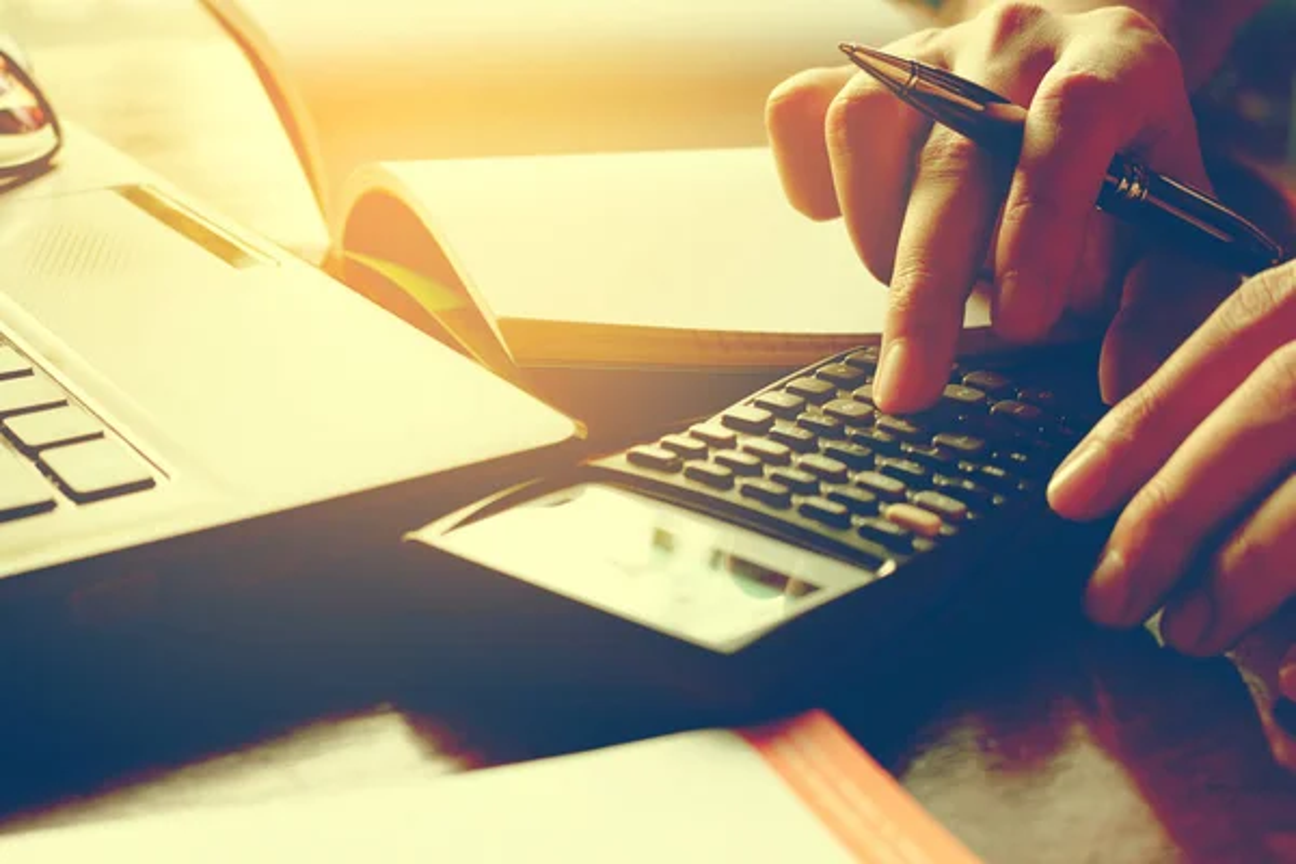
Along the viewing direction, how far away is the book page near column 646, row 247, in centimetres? Maybe 47.6 centimetres.
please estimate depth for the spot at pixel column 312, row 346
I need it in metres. Around 0.388 metres.
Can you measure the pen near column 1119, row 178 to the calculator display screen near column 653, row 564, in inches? That's roughly 6.2 inches.
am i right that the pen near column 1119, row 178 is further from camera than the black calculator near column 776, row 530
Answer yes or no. yes
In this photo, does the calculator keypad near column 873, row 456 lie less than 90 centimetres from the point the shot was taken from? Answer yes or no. yes
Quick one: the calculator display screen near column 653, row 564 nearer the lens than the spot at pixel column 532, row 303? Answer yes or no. yes
